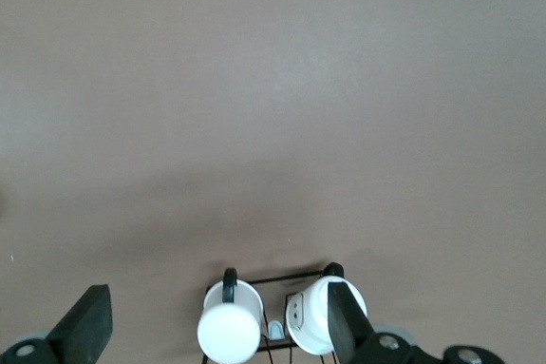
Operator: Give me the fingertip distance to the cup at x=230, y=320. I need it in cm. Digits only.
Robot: 36.9
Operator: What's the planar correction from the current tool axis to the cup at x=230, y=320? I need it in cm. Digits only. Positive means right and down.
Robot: (-0.6, 20.1)
